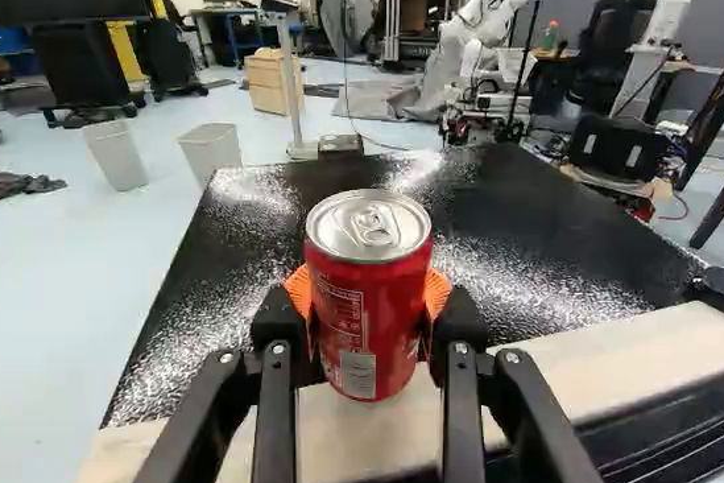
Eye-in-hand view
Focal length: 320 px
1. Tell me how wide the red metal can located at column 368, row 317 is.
~2 in
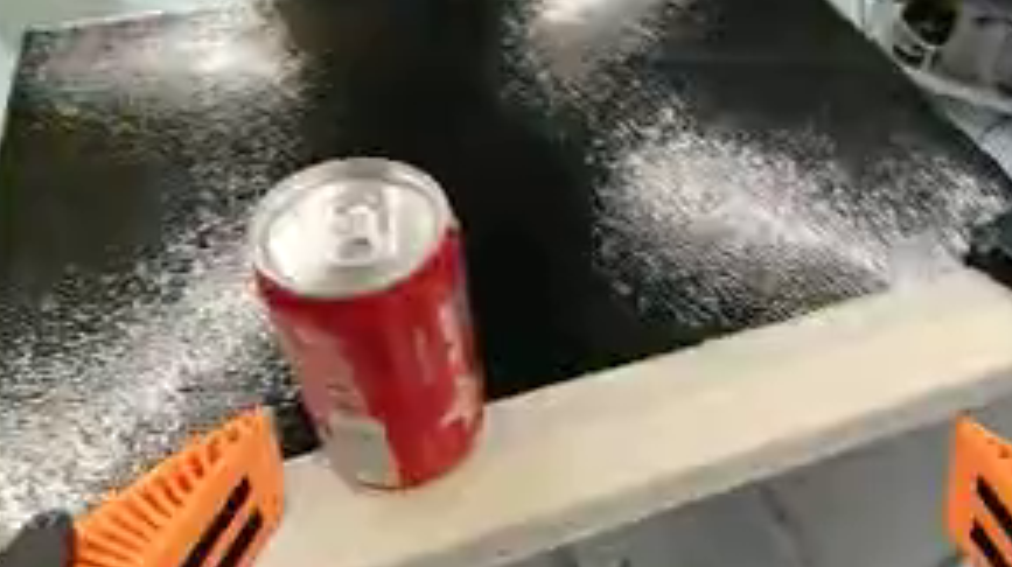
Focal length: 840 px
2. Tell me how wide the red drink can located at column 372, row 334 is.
~2 in
